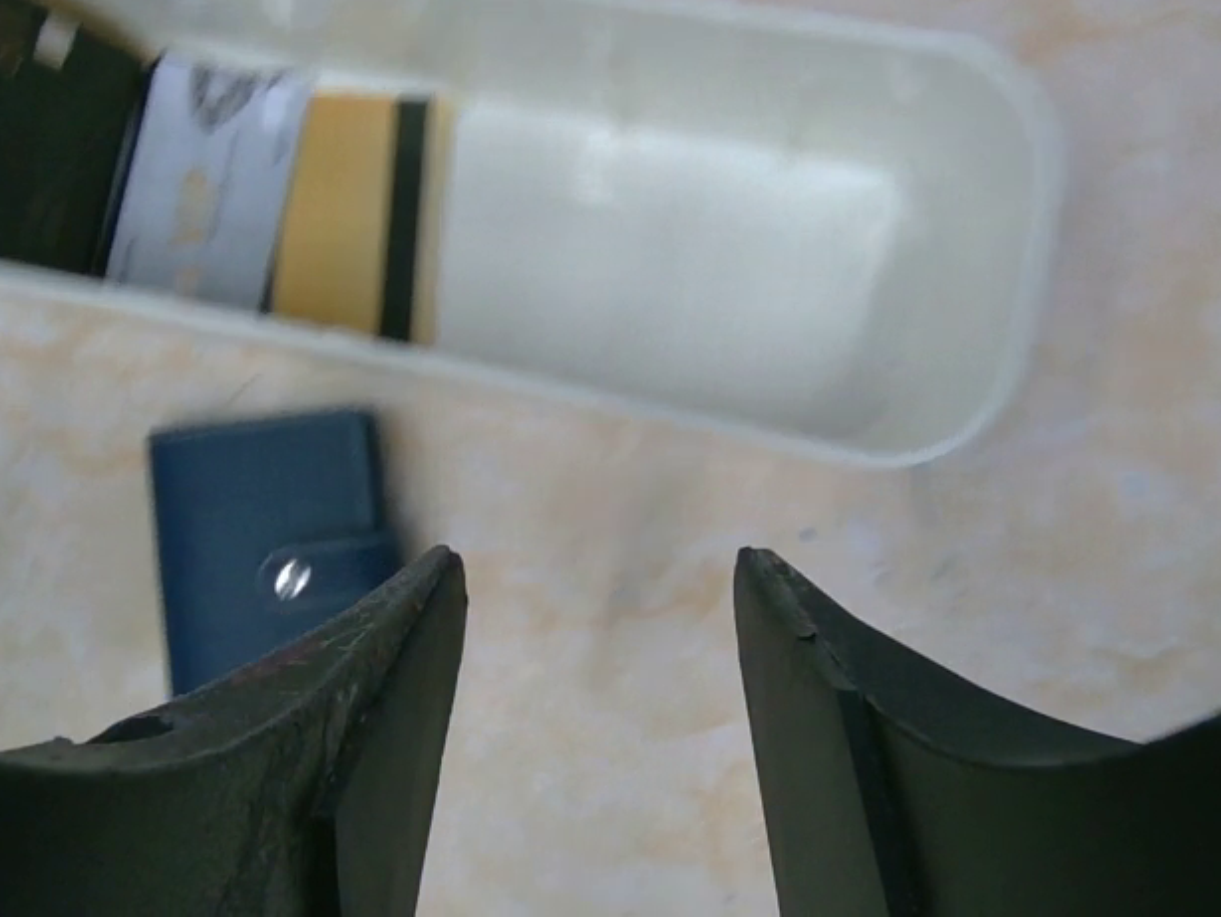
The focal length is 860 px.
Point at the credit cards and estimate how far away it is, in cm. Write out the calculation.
Position in the image: (209, 182)
Endpoints: (183, 295), (233, 69)
Apparent size = √((233 − 183)² + (295 − 69)²) = 231 px
Real size ≈ 7.9 cm
Distance = focal length × real size ÷ apparent size = 860 × 7.9 ÷ 231 = 29.4 cm
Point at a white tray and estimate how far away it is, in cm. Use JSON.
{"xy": [677, 241], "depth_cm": 28.3}
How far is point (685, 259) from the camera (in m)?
0.28
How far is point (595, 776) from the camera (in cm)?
27.8
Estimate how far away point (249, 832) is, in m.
0.06
